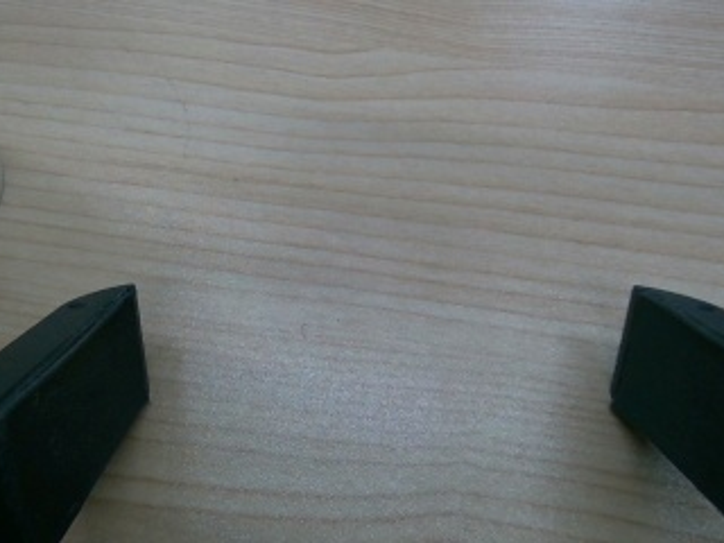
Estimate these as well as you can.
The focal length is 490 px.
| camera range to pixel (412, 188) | 0.136 meters |
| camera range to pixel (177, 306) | 0.119 meters |
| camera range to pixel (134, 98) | 0.145 meters |
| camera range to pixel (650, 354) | 0.084 meters |
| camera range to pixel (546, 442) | 0.110 meters |
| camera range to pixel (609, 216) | 0.136 meters |
